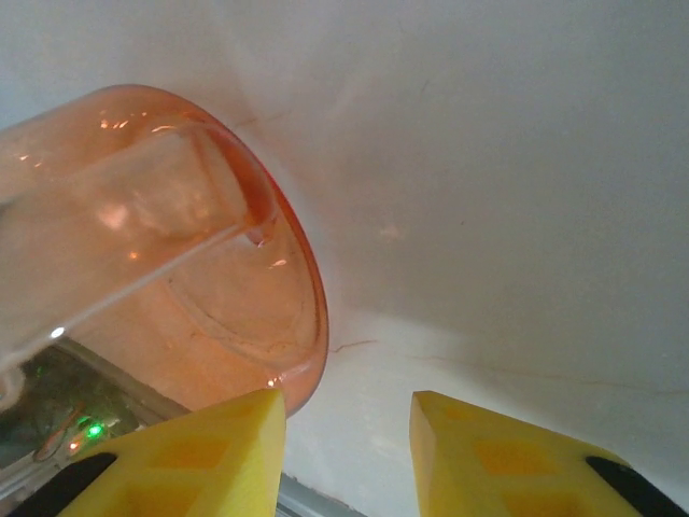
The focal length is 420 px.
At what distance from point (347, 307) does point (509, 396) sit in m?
0.044

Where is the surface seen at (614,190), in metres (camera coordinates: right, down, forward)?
(0.042, -0.011, 0.065)

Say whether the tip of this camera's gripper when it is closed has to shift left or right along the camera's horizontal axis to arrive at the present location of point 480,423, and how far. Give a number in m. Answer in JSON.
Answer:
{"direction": "right", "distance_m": 0.023}

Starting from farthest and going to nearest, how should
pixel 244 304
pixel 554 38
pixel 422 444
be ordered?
1. pixel 244 304
2. pixel 422 444
3. pixel 554 38

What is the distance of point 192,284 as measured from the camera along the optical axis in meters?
0.137

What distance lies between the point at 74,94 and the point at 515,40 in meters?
0.145

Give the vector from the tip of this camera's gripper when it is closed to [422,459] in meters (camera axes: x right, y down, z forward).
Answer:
(0.014, 0.005, -0.012)

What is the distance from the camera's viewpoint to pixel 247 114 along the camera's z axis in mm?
102

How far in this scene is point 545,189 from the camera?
0.070m

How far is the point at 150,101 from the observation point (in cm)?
11.7

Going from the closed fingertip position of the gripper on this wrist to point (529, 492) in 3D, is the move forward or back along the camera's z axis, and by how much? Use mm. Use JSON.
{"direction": "back", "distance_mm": 37}

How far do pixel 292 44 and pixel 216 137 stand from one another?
33 mm

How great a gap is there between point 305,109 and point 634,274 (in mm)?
69

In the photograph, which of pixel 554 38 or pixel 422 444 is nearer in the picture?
pixel 554 38

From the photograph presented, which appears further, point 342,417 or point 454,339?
point 342,417

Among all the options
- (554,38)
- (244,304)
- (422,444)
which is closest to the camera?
(554,38)

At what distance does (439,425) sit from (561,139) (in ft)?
0.168

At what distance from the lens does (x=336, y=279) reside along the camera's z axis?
109 millimetres

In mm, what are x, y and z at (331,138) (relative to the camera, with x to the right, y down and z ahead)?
(-2, -26, 91)

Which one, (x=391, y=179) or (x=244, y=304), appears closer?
(x=391, y=179)

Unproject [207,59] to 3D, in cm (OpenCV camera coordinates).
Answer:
(-3.3, -4.8, 10.1)

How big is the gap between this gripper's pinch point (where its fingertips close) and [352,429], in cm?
4.7

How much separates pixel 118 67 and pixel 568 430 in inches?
5.91

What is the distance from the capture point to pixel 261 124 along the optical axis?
0.101m

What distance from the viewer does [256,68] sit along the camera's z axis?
9.4 centimetres

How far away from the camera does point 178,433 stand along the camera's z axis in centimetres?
7.0

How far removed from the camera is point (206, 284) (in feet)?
0.438
